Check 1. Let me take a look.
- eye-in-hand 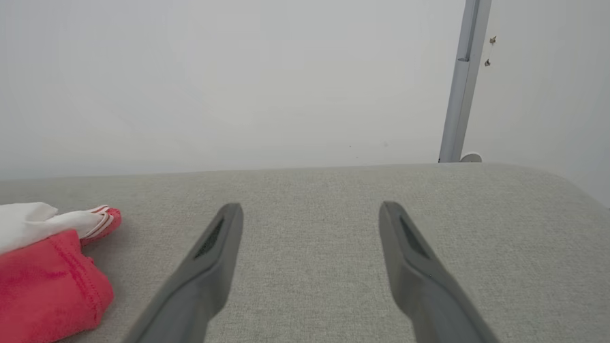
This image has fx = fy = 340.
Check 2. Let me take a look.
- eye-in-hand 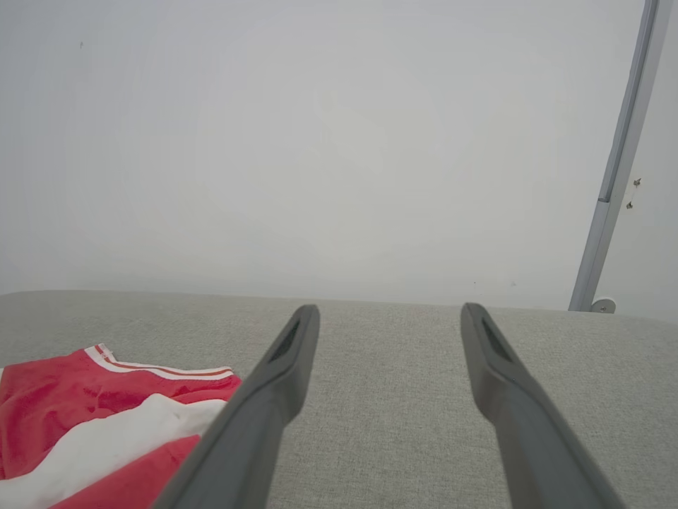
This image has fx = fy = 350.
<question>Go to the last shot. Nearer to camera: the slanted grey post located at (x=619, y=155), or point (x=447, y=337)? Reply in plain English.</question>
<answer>Point (x=447, y=337), it seems.</answer>
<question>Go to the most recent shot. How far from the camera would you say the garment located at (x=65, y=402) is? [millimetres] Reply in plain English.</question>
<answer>Its depth is about 320 millimetres.</answer>
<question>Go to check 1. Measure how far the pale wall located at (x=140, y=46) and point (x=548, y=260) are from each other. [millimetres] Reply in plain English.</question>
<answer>It comes to 594 millimetres.</answer>
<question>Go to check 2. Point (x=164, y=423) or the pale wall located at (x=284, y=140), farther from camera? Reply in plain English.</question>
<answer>The pale wall located at (x=284, y=140) lies farther out.</answer>
